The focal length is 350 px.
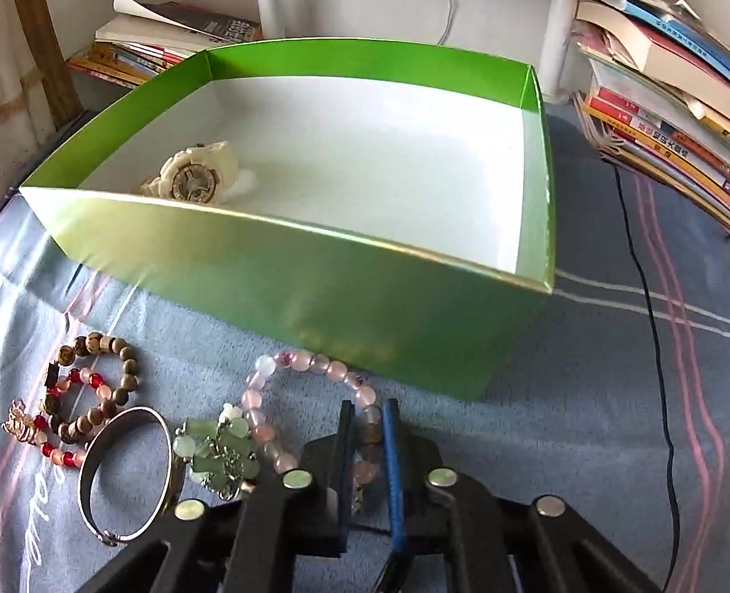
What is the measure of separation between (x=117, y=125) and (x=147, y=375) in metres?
0.191

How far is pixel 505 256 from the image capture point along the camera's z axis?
0.169 m

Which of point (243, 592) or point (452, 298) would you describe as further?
point (452, 298)

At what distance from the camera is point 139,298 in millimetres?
164

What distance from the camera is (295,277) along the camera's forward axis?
9.8 centimetres

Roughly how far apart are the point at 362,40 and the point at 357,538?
28.8 centimetres

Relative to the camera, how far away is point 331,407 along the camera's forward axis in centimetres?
12.9

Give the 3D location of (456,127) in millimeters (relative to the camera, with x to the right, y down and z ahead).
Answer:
(64, -121, 222)

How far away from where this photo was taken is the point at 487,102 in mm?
211

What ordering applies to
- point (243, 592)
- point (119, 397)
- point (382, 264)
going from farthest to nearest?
point (119, 397) > point (382, 264) > point (243, 592)

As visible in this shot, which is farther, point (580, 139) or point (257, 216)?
point (580, 139)

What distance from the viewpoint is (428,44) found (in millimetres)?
193

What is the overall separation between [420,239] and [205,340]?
0.116 meters

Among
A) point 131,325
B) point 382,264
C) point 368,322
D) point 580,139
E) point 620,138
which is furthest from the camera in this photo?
point 580,139

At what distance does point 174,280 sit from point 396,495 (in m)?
0.121

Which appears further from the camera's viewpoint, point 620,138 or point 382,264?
point 620,138

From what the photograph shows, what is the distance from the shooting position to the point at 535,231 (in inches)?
3.70

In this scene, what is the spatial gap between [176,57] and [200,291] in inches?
14.94

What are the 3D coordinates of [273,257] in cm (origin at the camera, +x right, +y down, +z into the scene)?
(-2.5, -1.1, 9.3)

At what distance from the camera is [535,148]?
0.418 ft

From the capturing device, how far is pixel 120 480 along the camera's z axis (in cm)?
10.8

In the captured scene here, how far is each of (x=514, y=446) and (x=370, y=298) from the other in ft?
0.269

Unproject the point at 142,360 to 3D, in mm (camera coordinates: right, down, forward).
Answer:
(-107, 29, 142)
